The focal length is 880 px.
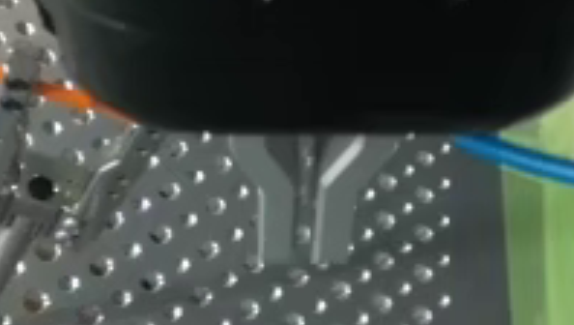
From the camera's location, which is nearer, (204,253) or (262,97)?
(262,97)

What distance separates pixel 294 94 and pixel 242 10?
12mm

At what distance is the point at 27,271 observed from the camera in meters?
0.305

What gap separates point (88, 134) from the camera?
0.341 metres

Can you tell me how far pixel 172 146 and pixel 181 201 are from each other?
1.01 inches

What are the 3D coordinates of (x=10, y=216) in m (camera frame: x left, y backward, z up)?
(0.062, -0.194, -0.012)

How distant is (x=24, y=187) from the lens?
18.9 centimetres

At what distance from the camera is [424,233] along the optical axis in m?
0.398

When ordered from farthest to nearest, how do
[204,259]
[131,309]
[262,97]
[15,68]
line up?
[204,259], [131,309], [15,68], [262,97]

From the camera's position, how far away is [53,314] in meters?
0.302

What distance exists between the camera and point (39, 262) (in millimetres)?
309

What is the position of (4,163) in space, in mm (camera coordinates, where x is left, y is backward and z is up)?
(58, -177, 0)

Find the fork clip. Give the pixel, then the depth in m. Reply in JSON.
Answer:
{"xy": [36, 184], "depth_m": 0.193}

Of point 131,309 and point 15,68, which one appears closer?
point 15,68

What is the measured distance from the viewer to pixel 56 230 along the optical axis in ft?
0.644

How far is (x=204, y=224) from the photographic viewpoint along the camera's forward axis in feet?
1.137

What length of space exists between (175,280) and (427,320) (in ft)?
0.377

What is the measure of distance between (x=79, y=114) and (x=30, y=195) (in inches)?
6.08
